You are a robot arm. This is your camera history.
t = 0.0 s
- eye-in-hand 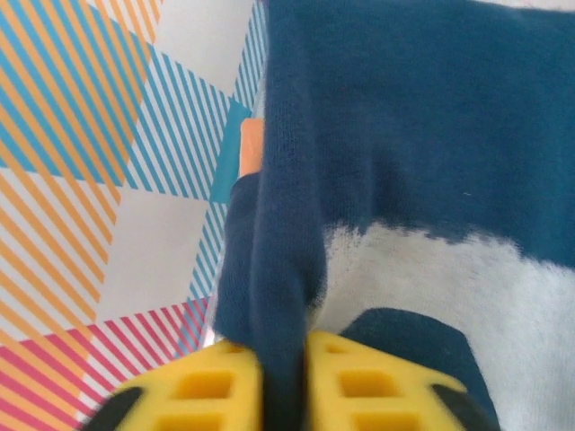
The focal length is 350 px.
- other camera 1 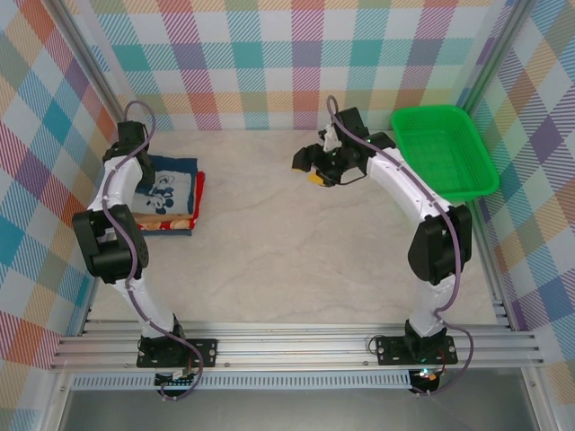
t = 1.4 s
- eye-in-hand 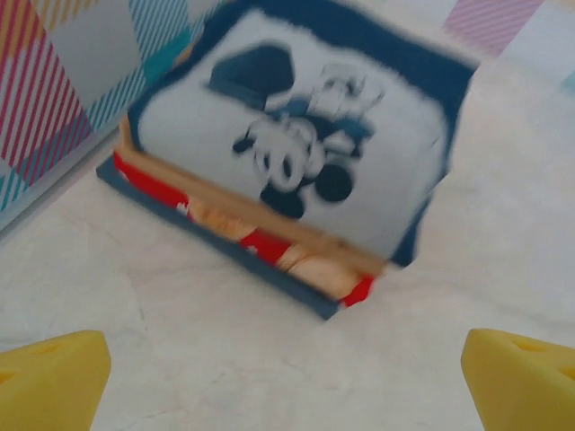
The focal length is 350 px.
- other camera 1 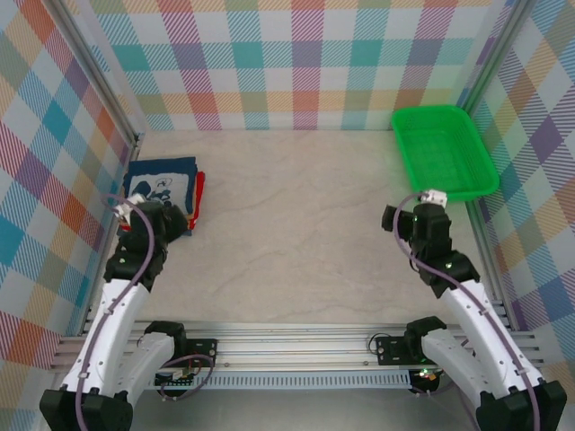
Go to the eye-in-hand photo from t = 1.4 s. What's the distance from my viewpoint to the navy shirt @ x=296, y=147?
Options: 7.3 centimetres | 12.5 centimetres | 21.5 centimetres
21.5 centimetres
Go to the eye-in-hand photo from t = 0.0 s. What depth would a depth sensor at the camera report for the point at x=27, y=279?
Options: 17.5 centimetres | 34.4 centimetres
17.5 centimetres
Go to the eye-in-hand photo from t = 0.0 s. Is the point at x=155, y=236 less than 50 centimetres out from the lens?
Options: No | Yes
Yes
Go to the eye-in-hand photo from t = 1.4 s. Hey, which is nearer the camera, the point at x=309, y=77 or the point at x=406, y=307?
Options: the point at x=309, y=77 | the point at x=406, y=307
the point at x=309, y=77
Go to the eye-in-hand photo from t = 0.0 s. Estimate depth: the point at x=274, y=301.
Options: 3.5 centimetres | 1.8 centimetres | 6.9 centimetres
6.9 centimetres
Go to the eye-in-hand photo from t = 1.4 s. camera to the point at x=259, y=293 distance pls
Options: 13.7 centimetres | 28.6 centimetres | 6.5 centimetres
28.6 centimetres
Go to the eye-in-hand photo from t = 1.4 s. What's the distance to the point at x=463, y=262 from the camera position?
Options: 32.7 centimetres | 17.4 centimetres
32.7 centimetres
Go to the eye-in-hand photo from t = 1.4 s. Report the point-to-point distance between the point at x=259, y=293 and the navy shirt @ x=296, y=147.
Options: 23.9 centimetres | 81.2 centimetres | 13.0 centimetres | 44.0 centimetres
13.0 centimetres
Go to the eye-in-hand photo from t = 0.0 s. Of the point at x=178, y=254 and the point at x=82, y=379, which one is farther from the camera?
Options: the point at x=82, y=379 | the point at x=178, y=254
the point at x=178, y=254
